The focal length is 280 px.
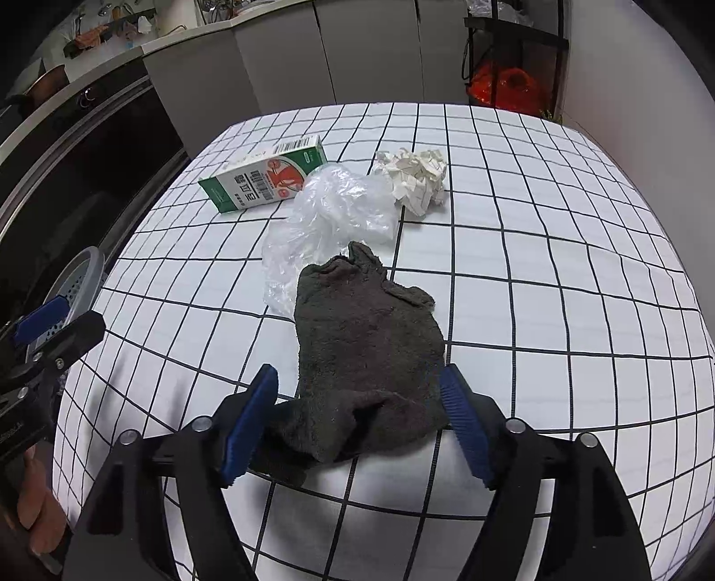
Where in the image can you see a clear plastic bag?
(331, 219)

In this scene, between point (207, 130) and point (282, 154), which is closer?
point (282, 154)

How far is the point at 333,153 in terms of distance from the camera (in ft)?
0.92

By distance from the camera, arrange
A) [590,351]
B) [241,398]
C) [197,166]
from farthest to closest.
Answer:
[197,166] > [590,351] > [241,398]

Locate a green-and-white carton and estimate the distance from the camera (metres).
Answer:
(268,179), 0.219 metres

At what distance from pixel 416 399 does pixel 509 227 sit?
15.3 cm

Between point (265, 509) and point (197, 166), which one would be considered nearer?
point (265, 509)

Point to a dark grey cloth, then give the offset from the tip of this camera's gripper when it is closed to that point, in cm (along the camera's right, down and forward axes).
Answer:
(367,353), offset (0.3, -1.3, 0.1)

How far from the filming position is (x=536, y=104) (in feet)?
1.56

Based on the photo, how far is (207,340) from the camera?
0.17 meters

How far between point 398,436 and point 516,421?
0.189 ft

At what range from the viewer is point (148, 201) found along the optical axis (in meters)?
0.56

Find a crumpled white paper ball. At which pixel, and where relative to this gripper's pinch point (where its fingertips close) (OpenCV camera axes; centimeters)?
[416,179], offset (3.9, -12.4, 4.7)

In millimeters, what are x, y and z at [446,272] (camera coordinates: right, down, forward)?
(57, -21, 172)

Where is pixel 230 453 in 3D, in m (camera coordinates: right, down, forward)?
(-0.036, 0.042, 0.063)

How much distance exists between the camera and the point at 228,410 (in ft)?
0.26

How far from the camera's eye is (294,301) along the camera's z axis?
175 millimetres

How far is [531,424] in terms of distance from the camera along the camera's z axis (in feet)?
0.38

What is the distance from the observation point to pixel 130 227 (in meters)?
0.51

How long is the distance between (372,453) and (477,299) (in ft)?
0.36

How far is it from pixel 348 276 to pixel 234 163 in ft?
0.54
